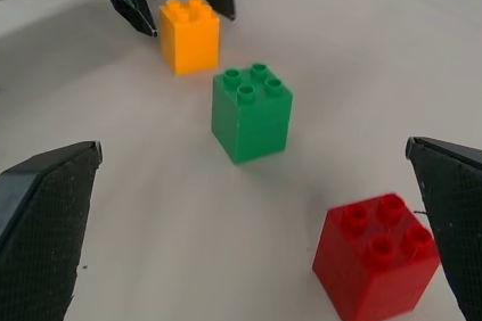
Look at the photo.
Prompt: If a line-scan sensor read this frame column by column starting from the left edge, which would it capture first, the red cube at (x=375, y=262) or the small green studded plastic brick at (x=251, y=101)?
Response: the small green studded plastic brick

Prompt: Counting items across the picture from one side, which side, left or right, should you count from for the yellow-orange cube at (x=190, y=25) to be counted after the red cube at (x=375, y=262)?
Response: right

Prompt: If you spun the picture half a turn, which of the red cube at (x=375, y=262) or the yellow-orange cube at (x=190, y=25) would sit lower in the frame?
Response: the yellow-orange cube

